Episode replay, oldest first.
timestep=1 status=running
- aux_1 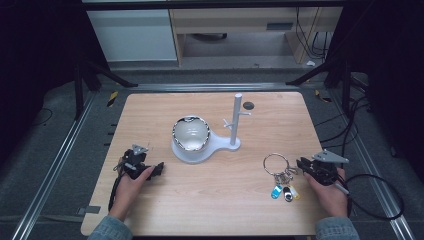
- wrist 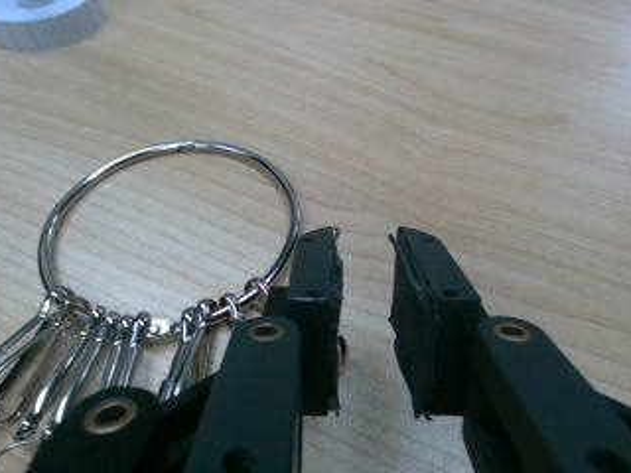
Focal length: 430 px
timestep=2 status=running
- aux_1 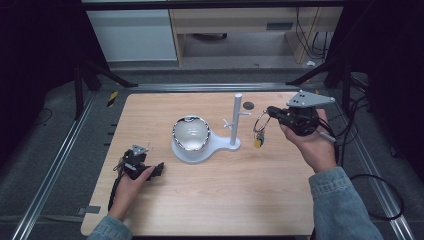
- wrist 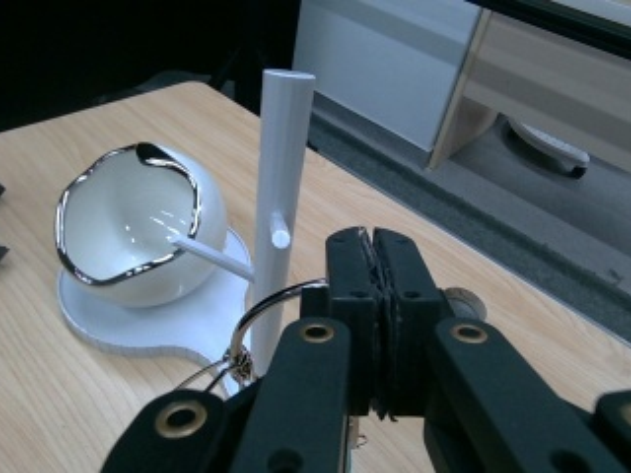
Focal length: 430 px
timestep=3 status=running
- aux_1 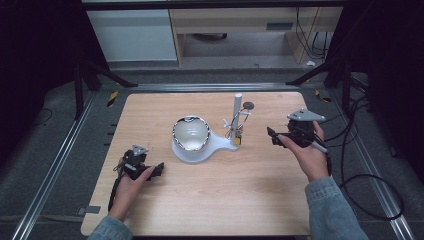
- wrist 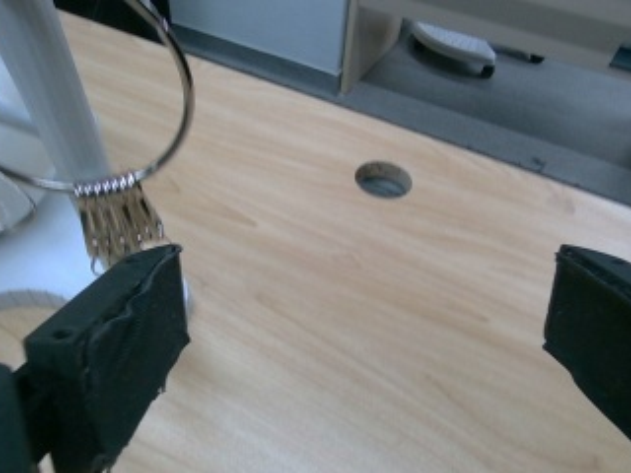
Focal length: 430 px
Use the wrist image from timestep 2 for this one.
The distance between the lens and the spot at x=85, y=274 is 32.0 centimetres.
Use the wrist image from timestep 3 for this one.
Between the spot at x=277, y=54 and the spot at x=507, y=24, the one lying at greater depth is the spot at x=277, y=54.
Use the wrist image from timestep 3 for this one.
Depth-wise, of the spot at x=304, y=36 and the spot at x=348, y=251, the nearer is the spot at x=348, y=251.
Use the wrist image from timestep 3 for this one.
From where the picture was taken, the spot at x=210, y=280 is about 28.5 centimetres away.
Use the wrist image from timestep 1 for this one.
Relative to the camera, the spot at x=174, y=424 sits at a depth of 6.2 centimetres.
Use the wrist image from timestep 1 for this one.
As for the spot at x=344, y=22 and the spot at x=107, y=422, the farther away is the spot at x=344, y=22.
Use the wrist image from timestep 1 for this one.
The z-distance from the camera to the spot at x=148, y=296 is 13.9 centimetres.
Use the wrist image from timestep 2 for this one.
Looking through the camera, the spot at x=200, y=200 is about 33.1 centimetres away.
